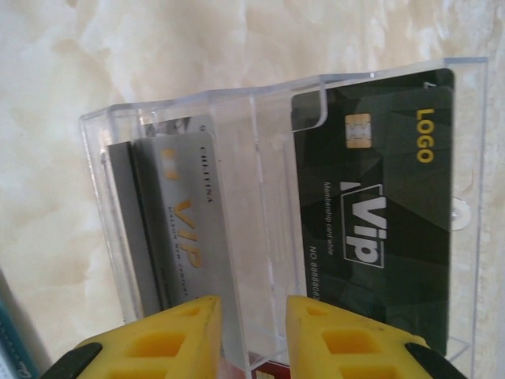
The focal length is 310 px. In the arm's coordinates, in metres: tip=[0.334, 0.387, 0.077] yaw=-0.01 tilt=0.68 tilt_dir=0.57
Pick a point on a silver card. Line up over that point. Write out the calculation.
Silver card: at (185, 237)
Where the gripper would land: (230, 293)
Error right in the image ≈ -0.010 m
Error up in the image ≈ 0.019 m
Image right, in the arm's axes = (cos(yaw), sin(yaw)) = (cos(-0.01), sin(-0.01)) = (1.000, -0.010)
Image up, in the arm's axes = (-sin(yaw), cos(yaw)) = (0.010, 1.000)
Move = error right × image right + error up × image up = -0.010 × (1.000, -0.010) + 0.019 × (0.010, 1.000) = (-0.010, 0.019) m
New position = tip + move = (0.334, 0.387) + (-0.010, 0.019) = (0.324, 0.406) m
Distance to move = √((-0.010)² + 0.019²) = 0.021 m
Lined up before the move (within 0.02 m)? 0.021 ≥ 0.02, so no
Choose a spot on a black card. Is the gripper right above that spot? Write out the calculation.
Black card: at (379, 197)
Where the gripper would land: (230, 293)
Error right in the image ≈ 0.041 m
Error up in the image ≈ 0.033 m
Image right, in the arm's axes = (cos(yaw), sin(yaw)) = (cos(-0.01), sin(-0.01)) = (1.000, -0.010)
Image up, in the arm's axes = (-sin(yaw), cos(yaw)) = (0.010, 1.000)
Move = error right × image right + error up × image up = 0.041 × (1.000, -0.010) + 0.033 × (0.010, 1.000) = (0.041, 0.033) m
New position = tip + move = (0.334, 0.387) + (0.041, 0.033) = (0.375, 0.420) m
Distance to move = √(0.041² + 0.033²) = 0.053 m
Lined up (within 0.02 m)? 0.053 ≥ 0.02, so no
